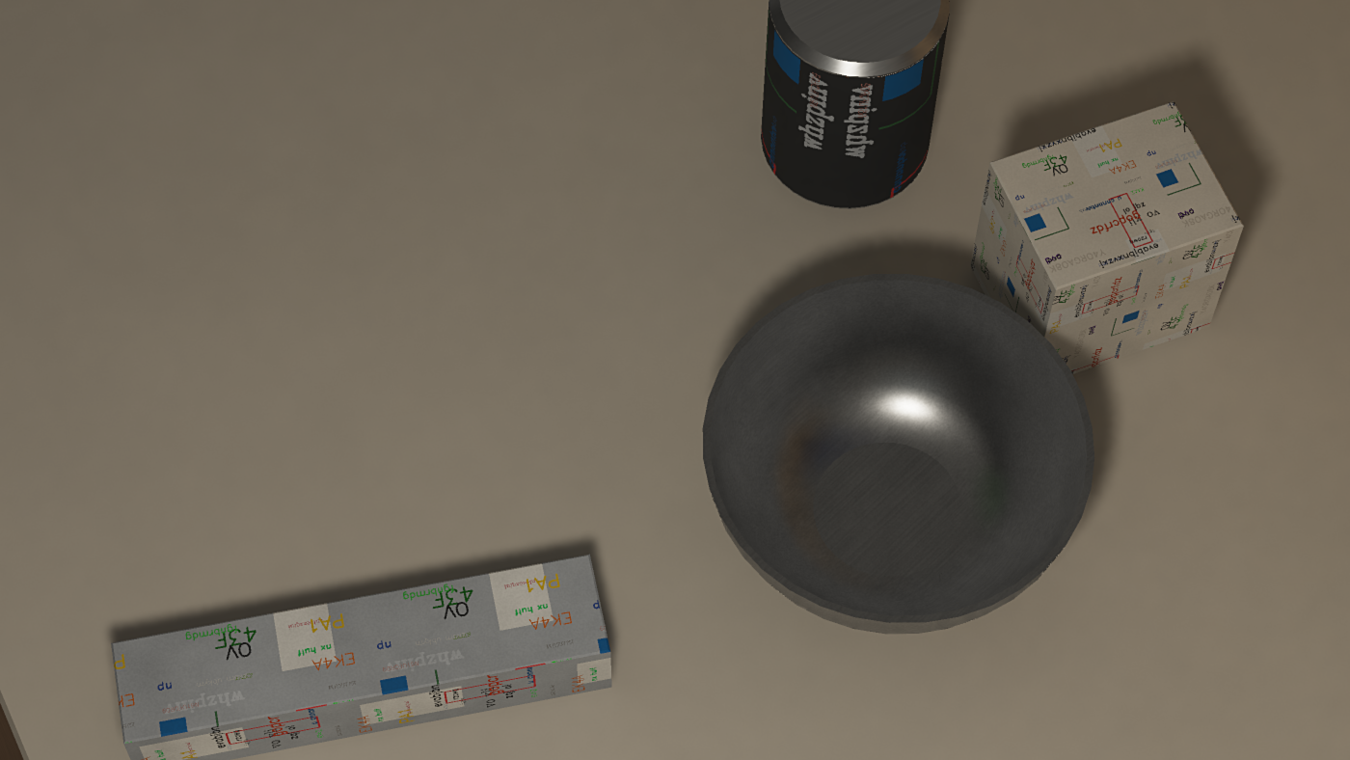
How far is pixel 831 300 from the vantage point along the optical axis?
1.190 m

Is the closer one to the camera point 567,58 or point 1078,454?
point 1078,454

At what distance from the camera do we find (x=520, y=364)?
4.067 feet

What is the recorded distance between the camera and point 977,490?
1206mm

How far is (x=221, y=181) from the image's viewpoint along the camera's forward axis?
4.204ft

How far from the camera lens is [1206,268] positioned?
3.929 feet

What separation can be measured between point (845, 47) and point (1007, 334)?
133mm

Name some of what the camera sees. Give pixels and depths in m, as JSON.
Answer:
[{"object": "bowl", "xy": [897, 452], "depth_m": 1.216}, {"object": "can", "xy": [850, 95], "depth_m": 1.195}]

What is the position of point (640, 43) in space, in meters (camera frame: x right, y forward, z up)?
(-0.015, 1.317, 0.151)

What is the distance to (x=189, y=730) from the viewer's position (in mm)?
1121

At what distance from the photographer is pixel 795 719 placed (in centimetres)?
116.5

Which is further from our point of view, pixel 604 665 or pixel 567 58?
pixel 567 58

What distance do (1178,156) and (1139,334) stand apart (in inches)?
3.21

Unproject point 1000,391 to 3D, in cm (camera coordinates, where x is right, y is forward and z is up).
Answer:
(13.3, 120.2, -0.5)

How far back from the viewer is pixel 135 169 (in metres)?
1.284

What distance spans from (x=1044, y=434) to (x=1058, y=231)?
0.271 feet

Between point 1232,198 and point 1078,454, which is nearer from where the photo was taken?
point 1078,454

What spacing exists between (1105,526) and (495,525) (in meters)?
0.251
